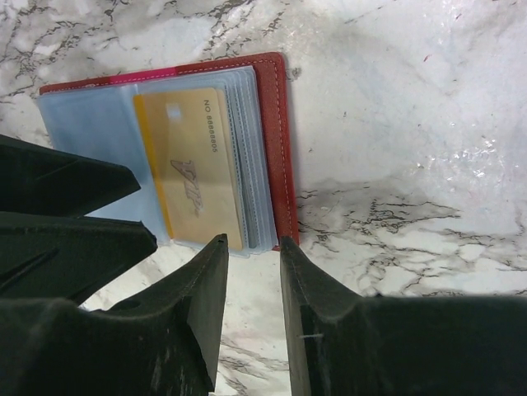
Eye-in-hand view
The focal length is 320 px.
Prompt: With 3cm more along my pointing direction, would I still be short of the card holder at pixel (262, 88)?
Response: Yes

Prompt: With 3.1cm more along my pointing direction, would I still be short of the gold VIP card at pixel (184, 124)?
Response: Yes

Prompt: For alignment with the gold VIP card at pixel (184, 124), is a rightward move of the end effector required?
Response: No

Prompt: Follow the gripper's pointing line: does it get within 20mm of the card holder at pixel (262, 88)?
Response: No

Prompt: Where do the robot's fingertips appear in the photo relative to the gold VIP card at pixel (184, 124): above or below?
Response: Below

